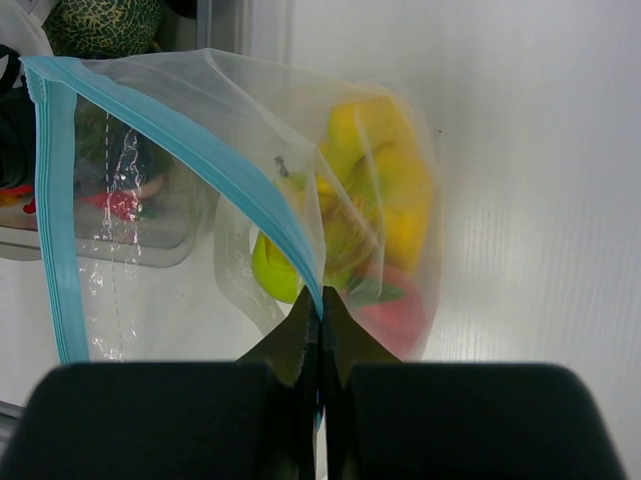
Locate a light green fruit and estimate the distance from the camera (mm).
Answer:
[270, 270], 269 mm

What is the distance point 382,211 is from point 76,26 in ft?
0.917

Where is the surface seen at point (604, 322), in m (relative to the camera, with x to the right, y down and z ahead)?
(0.217, 0.061, 0.300)

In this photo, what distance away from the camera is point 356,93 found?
0.336m

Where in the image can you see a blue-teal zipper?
[235,180]

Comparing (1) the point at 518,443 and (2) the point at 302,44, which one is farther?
(2) the point at 302,44

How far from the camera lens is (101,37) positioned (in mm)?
315

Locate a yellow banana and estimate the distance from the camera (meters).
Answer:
(386,190), 0.318 meters

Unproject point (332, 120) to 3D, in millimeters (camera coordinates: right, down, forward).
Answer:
(6, -107, 337)

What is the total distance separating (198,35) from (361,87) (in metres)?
0.135

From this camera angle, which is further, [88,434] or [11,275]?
[11,275]

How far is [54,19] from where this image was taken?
0.970 feet

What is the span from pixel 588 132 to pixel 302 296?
28.0 cm

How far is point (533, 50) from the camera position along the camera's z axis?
295 millimetres

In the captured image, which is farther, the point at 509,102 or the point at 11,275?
the point at 11,275

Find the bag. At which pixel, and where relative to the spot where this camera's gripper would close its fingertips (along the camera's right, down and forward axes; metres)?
[180,280], offset (-0.150, 0.019, 0.263)

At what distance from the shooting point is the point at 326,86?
0.344 m

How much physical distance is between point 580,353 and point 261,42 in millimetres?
382

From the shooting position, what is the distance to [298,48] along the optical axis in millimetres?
351

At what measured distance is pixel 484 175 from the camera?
12.43 inches

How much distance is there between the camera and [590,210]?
295 millimetres
